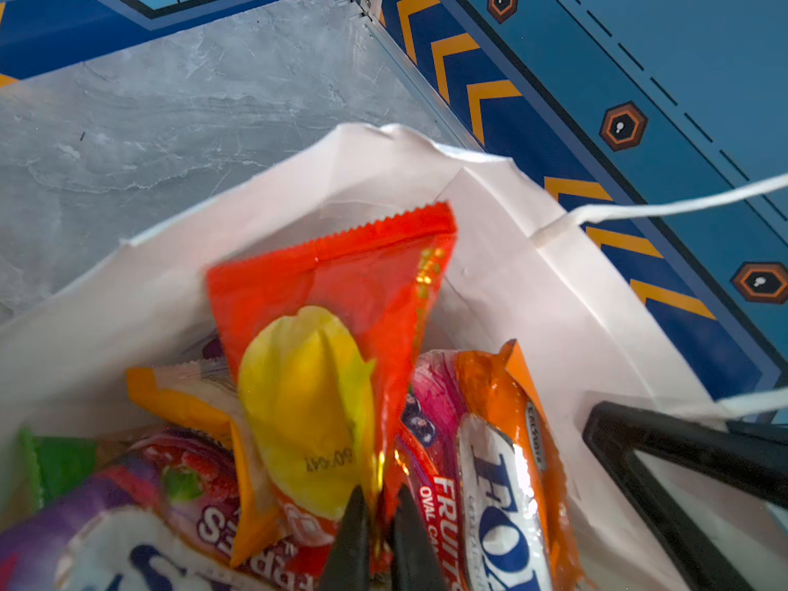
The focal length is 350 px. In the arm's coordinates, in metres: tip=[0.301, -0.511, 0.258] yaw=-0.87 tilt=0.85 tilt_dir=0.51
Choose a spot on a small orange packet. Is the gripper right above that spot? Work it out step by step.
Small orange packet: pixel (298, 289)
Where the gripper would land: (378, 507)
Offset right in the picture ≈ -0.026 m
Offset up in the picture ≈ 0.060 m
Picture right, in the arm's axes = (cos(yaw), sin(yaw)) = (cos(-0.87), sin(-0.87)) = (0.645, -0.764)
Picture up, in the arm's axes = (-sin(yaw), cos(yaw)) = (0.764, 0.645)
Move = offset right · picture right + offset up · picture up = -0.026 · (0.645, -0.764) + 0.060 · (0.764, 0.645) = (0.029, 0.059) m
Goal = tip + move = (0.301, -0.511) + (0.029, 0.059) = (0.330, -0.452) m
Distance to move = √(0.029² + 0.059²) = 0.066 m
Lined up (within 0.02 m)? 0.066 ≥ 0.02, so no
